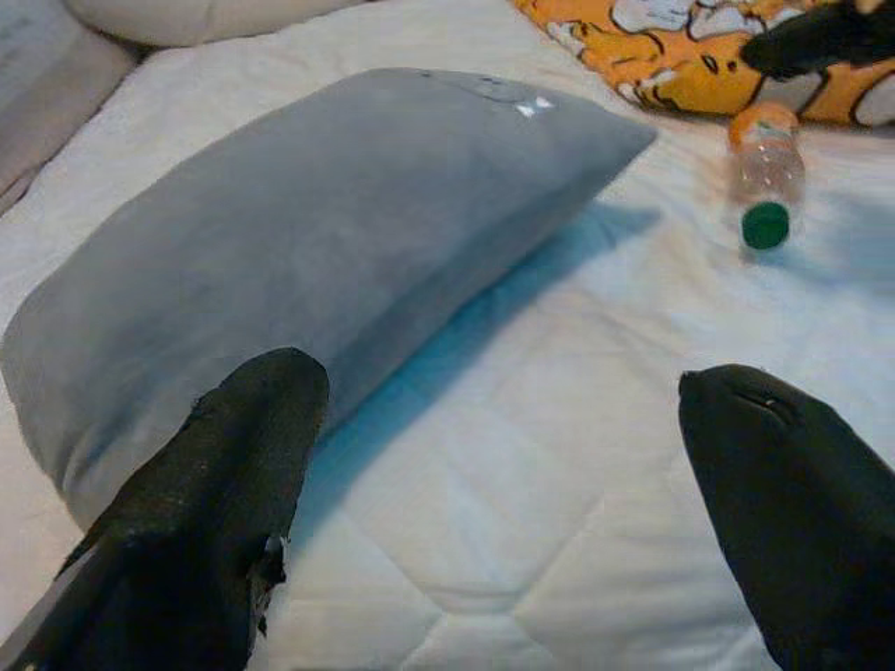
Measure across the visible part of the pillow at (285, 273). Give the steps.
Real size ≈ 35.5 cm
Endpoints: (36, 456), (538, 89)
Size in pixels = √((538 - 36)² + (456 - 89)²) = 622 px
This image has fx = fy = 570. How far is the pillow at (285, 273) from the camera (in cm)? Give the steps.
Depth = focal length × real size / size in pixels = 570 × 35.5 / 622 = 32.5 cm
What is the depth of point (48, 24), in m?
0.863
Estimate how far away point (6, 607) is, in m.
0.331
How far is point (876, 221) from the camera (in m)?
0.416
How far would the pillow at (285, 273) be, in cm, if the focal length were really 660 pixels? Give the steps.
Depth = focal length × real size / size in pixels = 660 × 35.5 / 622 = 37.7 cm
